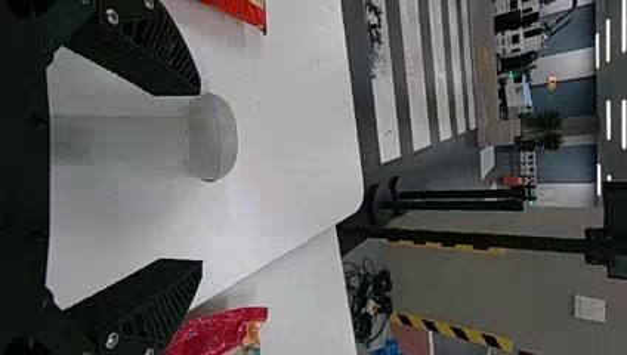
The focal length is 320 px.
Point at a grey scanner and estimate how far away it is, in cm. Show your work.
Location: (212, 126)
Opposite edges: (212, 95), (212, 181)
Span in the image = 181 - 95 = 86 px
Actual span ≈ 6.5 cm
Depth = focal length · actual span / span in the image = 320 · 6.5 / 86 = 24.2 cm
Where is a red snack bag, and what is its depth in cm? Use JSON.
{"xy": [253, 15], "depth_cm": 30.5}
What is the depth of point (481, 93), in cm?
595.1
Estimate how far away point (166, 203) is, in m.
0.266
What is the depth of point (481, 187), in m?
5.996
